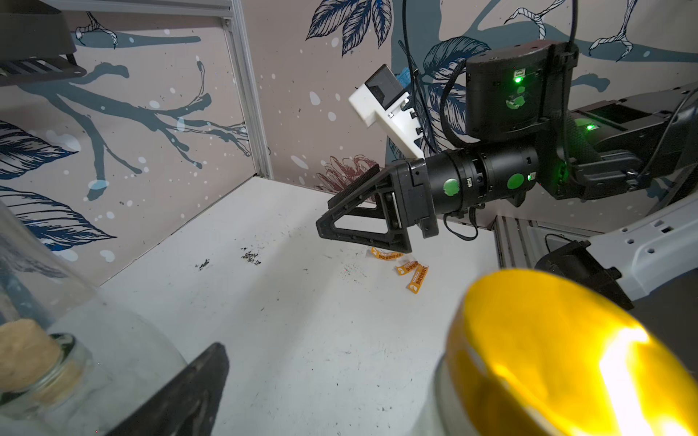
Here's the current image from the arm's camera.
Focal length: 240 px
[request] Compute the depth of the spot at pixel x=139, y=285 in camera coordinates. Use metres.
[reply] The depth is 0.461 m.
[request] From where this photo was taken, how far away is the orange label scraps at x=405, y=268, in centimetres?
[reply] Roughly 49.4 cm.
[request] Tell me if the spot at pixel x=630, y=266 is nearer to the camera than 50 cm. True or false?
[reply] true
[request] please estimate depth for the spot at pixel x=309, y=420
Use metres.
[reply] I'd say 0.306 m.
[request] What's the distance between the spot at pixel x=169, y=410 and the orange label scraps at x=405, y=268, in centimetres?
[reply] About 46.4 cm.
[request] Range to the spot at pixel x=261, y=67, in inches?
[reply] The depth is 26.1 in.
